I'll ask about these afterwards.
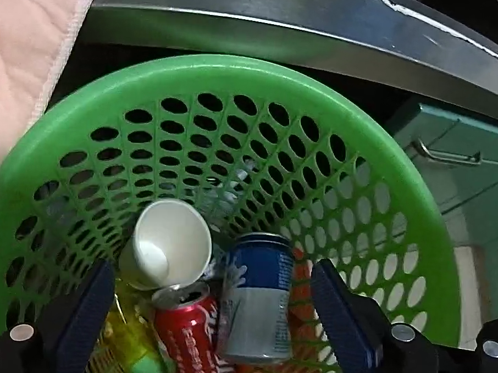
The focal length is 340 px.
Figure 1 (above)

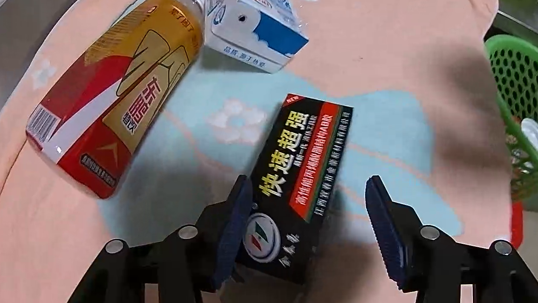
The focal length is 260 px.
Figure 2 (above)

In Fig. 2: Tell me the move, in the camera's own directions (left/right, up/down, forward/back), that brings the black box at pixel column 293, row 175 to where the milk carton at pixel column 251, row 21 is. 2.9 cm to the left, 9.1 cm up, 2.1 cm forward
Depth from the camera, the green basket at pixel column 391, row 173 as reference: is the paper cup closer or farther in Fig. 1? farther
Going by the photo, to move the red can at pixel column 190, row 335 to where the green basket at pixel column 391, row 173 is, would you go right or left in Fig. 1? right
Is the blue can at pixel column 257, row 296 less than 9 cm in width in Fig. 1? yes
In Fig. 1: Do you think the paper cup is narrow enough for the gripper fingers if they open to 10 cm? yes
